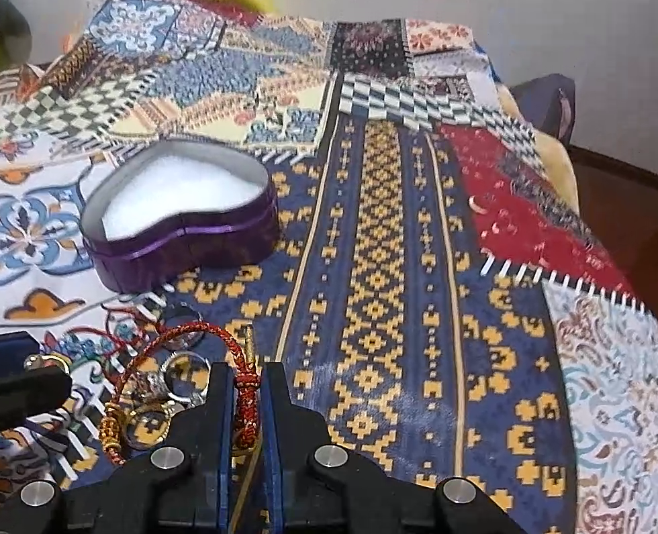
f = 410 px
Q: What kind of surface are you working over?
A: I'm working over a colorful patchwork-patterned fabric cover.
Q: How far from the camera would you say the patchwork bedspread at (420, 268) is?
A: 20.0 centimetres.
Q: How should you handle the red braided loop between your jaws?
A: I should grip it gently but securely and lift it slowly so it doesn't snag on the other jewelry.
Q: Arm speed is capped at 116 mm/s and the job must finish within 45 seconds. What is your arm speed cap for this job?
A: My arm speed is capped at 116 mm/s.
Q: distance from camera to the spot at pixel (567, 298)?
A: 19.4 centimetres.
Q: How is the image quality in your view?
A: Fairly bright but a little soft and grainy.
